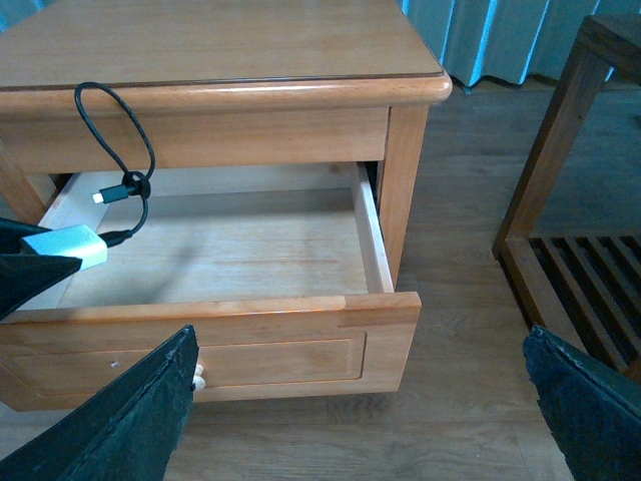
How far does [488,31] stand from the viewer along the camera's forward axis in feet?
4.187

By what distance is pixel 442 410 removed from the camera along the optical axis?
0.623 metres

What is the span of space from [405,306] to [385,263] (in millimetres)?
80

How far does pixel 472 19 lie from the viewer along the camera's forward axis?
125.6 centimetres

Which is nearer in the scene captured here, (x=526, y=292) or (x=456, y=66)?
(x=526, y=292)

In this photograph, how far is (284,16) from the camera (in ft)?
1.564

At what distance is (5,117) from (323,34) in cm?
31.3

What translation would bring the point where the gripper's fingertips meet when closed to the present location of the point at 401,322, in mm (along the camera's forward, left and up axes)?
(200, -52, -35)

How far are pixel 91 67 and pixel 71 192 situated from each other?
15.0 cm

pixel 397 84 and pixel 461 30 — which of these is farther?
pixel 461 30

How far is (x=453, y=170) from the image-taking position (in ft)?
3.499

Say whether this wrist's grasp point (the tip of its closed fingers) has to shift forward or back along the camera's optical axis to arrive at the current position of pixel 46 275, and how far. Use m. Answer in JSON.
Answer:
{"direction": "forward", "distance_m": 0.127}

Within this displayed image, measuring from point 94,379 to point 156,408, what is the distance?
313mm

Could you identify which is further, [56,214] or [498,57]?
[498,57]

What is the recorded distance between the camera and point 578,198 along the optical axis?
97.4cm

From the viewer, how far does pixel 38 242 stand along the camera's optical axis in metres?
0.244

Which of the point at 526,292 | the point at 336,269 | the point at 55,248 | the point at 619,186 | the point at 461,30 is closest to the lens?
the point at 55,248

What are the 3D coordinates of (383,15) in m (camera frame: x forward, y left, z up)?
(0.475, -0.074, 0.276)

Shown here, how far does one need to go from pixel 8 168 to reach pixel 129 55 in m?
0.167

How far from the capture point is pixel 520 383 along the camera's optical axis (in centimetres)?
65.0

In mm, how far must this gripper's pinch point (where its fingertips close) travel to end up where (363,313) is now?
193

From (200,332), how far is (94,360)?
98 mm

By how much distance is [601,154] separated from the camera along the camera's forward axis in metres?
1.107

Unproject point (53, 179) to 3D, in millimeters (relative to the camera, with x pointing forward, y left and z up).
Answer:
(438, 297, 73)

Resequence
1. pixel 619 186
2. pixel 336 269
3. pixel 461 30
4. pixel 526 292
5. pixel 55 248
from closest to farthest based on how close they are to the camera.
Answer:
1. pixel 55 248
2. pixel 336 269
3. pixel 526 292
4. pixel 619 186
5. pixel 461 30

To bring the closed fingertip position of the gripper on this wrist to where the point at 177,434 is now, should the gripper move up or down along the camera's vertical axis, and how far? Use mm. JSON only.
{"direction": "down", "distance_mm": 20}

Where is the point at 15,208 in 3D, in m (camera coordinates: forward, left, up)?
(0.432, 0.334, 0.040)
